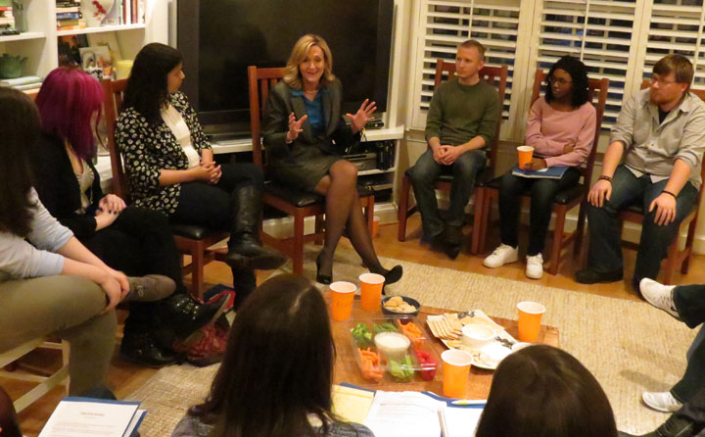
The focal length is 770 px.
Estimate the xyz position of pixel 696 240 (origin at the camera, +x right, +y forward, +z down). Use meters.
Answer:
(1.93, 4.29, 0.12)

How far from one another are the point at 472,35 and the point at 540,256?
4.41 ft

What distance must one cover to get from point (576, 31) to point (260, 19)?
5.59 ft

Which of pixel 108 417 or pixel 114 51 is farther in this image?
pixel 114 51

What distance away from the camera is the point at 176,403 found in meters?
2.60

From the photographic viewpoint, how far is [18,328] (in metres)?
2.09

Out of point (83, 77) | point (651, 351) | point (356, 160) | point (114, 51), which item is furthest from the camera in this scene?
point (356, 160)

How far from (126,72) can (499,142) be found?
2.12 metres

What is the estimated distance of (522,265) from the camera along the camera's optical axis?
4023mm

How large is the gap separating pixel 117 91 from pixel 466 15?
209cm

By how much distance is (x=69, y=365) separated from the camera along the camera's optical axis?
7.64 feet

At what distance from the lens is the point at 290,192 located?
11.9 ft

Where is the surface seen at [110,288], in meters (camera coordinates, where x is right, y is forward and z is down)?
(-0.73, 2.31, 0.21)

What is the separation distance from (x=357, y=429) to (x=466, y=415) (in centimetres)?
60

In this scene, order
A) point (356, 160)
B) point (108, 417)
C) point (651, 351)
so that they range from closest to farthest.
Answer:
point (108, 417)
point (651, 351)
point (356, 160)

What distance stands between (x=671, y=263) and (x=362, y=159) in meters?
1.72

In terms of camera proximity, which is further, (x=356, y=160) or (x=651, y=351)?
(x=356, y=160)

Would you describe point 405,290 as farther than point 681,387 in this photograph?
Yes

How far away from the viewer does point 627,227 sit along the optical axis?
4.39m

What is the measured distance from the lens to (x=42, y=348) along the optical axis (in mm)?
2918

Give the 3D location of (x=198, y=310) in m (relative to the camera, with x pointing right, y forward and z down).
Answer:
(-0.56, 2.77, 0.33)

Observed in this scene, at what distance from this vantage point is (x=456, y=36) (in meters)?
4.36

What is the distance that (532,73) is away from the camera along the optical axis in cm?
429
